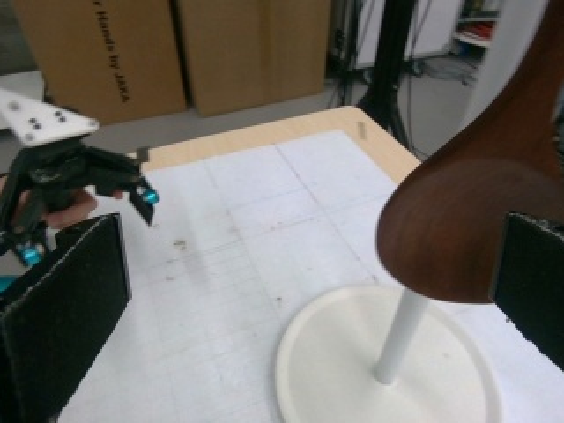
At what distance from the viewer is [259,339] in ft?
1.328

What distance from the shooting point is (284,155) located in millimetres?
648

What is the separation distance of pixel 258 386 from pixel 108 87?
6.035 ft

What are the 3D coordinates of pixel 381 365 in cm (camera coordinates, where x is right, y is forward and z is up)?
(8.8, 34.3, -13.7)

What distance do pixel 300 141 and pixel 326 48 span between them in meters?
1.762

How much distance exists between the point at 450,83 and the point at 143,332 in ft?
7.516

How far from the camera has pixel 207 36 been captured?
1730 mm

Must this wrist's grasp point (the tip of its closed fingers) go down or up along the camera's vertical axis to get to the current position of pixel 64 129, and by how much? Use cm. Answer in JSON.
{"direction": "up", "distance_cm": 8.1}

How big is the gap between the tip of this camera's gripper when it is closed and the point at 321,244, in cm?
39.6

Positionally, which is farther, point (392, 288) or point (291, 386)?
point (392, 288)

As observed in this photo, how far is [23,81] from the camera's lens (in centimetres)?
216.5

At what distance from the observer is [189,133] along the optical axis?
190.5cm

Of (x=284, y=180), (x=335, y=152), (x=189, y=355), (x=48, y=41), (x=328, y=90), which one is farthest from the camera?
(x=328, y=90)

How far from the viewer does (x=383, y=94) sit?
1.454 metres

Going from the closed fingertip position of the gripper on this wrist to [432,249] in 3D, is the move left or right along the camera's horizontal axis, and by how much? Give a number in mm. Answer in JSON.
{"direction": "right", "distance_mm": 63}

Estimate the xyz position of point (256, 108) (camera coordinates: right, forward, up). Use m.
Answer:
(-0.140, 2.078, 0.561)

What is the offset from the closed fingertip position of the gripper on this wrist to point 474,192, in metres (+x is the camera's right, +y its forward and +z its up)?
(0.072, 0.042, 0.014)

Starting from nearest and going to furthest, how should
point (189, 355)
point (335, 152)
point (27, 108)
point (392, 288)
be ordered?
point (27, 108)
point (189, 355)
point (392, 288)
point (335, 152)

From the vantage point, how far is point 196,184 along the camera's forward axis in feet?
1.951

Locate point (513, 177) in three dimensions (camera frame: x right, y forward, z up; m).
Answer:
(0.087, 0.147, 0.013)

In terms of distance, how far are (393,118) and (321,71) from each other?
741mm

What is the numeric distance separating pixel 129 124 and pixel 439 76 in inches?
70.29

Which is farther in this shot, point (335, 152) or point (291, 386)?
point (335, 152)

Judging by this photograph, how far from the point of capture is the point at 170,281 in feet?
1.507

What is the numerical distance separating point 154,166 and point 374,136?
1.318 ft

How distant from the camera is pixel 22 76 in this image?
2217 millimetres
